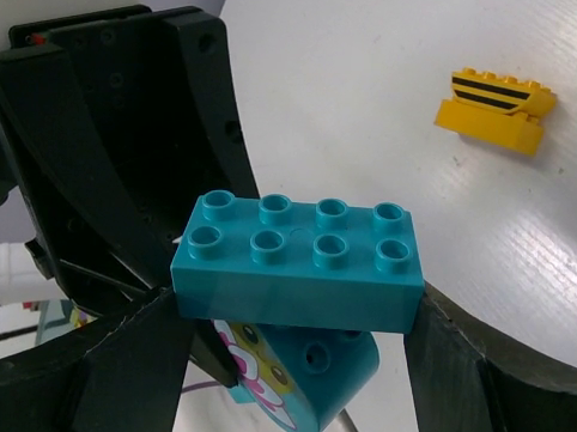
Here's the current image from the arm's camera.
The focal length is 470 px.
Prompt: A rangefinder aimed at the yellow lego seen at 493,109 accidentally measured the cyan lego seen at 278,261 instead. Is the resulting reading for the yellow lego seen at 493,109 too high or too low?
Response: too low

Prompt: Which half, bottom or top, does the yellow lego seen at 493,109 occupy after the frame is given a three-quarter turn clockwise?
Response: top

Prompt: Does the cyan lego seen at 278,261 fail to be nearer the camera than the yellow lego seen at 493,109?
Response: no

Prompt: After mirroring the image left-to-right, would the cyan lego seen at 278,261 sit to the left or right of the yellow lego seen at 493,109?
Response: right

